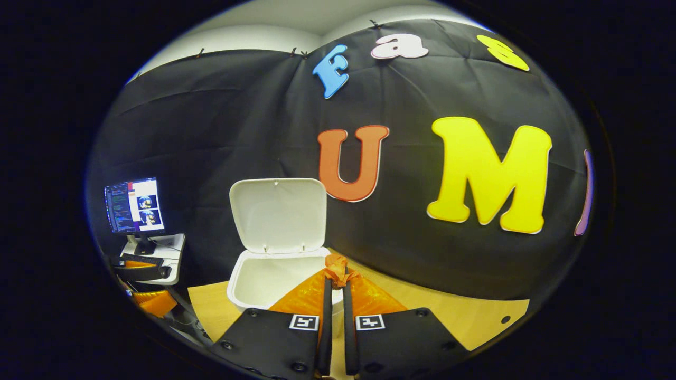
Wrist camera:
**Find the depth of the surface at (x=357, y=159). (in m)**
0.563

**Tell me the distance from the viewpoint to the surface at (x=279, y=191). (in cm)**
30.6

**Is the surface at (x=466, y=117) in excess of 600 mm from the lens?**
No

